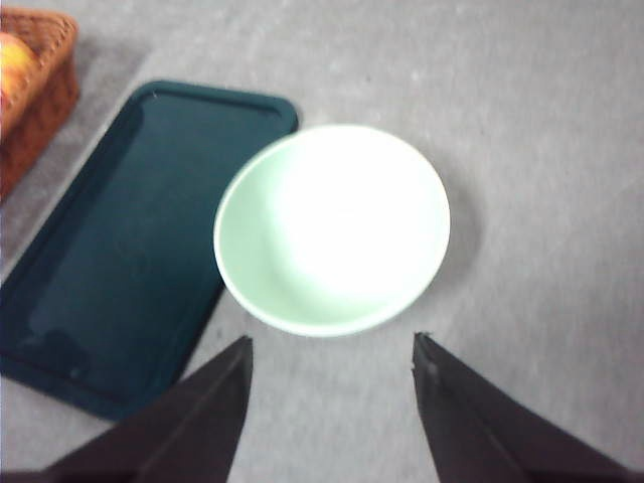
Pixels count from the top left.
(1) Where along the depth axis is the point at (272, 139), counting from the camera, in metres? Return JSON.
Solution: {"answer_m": 0.363}
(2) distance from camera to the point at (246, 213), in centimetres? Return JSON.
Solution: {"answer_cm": 29.4}
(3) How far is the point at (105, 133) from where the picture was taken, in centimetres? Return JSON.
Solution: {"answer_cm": 39.1}
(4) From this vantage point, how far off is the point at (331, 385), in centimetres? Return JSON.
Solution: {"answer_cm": 27.3}
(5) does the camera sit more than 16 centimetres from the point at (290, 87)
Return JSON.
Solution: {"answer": true}
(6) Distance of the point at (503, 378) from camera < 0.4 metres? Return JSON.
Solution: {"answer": true}
